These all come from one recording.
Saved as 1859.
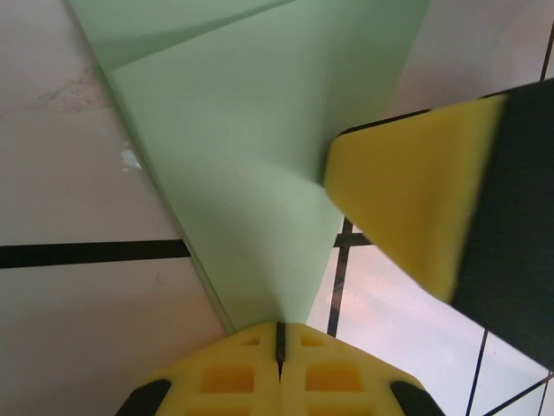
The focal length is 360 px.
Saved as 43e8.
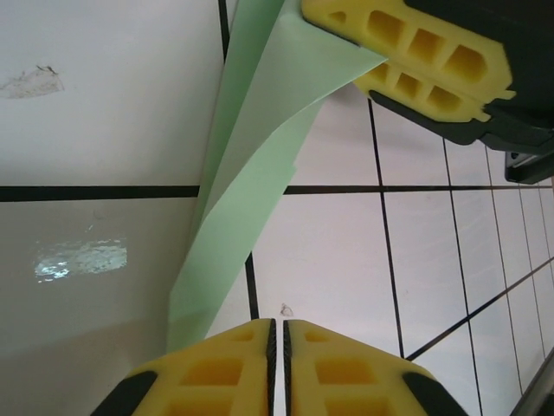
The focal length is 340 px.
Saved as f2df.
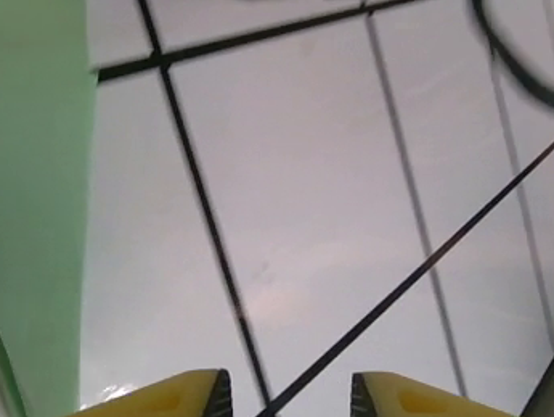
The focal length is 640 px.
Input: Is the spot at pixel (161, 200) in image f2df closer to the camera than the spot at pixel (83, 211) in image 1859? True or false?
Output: false
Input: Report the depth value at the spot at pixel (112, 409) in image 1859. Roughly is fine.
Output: 7 cm
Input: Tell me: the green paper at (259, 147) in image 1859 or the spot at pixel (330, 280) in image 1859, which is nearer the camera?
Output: the green paper at (259, 147) in image 1859
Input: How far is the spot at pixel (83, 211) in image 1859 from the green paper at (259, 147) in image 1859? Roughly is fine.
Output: 4 cm
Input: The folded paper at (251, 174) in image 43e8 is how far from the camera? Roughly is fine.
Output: 14 cm
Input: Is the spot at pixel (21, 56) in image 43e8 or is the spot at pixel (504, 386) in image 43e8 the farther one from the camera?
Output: the spot at pixel (504, 386) in image 43e8
